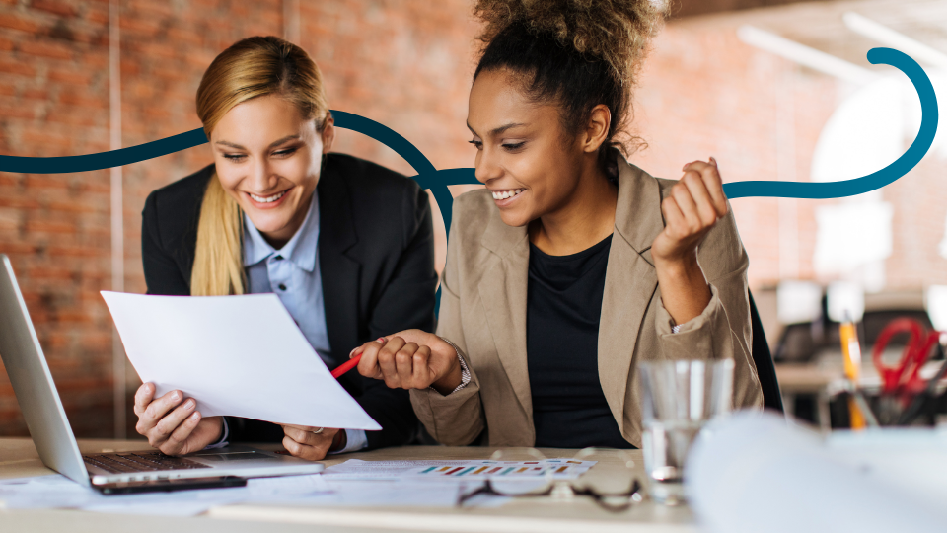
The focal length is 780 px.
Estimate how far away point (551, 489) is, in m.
0.744
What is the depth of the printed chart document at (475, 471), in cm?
88.8
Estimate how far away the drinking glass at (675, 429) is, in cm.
68.7
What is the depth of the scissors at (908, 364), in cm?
143.8
